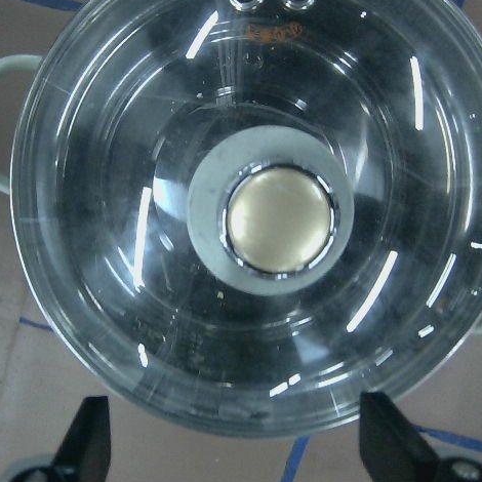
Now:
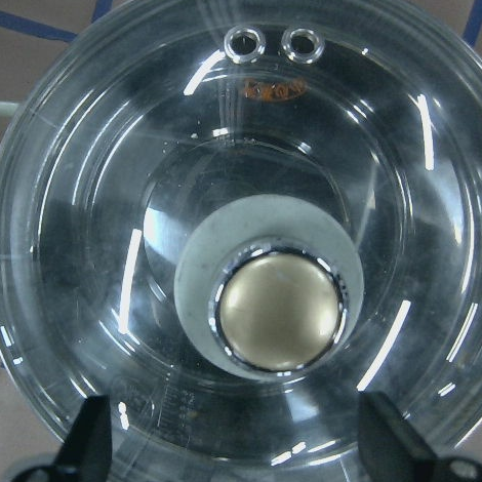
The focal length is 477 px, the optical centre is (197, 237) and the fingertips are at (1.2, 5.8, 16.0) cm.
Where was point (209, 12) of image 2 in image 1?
out of view
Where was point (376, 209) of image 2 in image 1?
[369, 165]
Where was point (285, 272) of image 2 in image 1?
[284, 183]
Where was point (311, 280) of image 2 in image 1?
[306, 190]
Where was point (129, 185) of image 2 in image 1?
[140, 139]
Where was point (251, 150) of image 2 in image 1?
[252, 111]
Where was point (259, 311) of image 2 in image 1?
[261, 219]
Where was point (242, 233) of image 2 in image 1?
[245, 158]
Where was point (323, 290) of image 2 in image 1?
[317, 199]
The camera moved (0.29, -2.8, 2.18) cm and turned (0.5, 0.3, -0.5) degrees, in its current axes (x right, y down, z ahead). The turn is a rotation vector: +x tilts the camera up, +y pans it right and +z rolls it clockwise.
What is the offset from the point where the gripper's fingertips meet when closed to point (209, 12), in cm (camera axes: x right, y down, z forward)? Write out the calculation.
Same point in image 1: out of view, so can't triangulate
Depth: about 19.8 cm
Right of the camera = (x - centre x) * depth / focal length = (209 - 197) * 19.8 / 477 = 0.5 cm
Down from the camera = (y - centre y) * depth / focal length = (12 - 237) * 19.8 / 477 = -9.3 cm
Offset = (right, down, depth) - fingertips = (0.5, -9.3, 19.8) - (1.2, 5.8, 16.0) = (-0.7, -15.1, 3.8) cm
If I closed now, would that point be between the fingertips? no
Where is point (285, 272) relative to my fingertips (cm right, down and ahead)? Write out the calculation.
Same point in image 1: (284, 183)
Lens distortion: small
Corrected for the turn = (284, 183) rotated by (-0.5, -0.3, 0.5) degrees = (282, 188)
Shift in y = 188 - 272 = -84 px
Pixels from centre = 188 - 237 = -49 px
Depth = (focal length * move down - pixels from centre * move ahead) / shift = (477 * (-2.8) - (-49) * 2.18) / (-84) = (-1335.6 - (-106.82)) / (-84) = -1228.78 / (-84) = 14.6 cm
Right of the camera = (x - centre x) * depth / focal length = (285 - 197) * 14.6 / 477 = 2.7 cm
Down from the camera = (y - centre y) * depth / focal length = (272 - 237) * 14.6 / 477 = 1.1 cm
Offset = (right, down, depth) - fingertips = (2.7, 1.1, 14.6) - (1.2, 5.8, 16.0) = (1.5, -4.7, -1.4) cm
If I closed now, would that point be between the fingertips? no
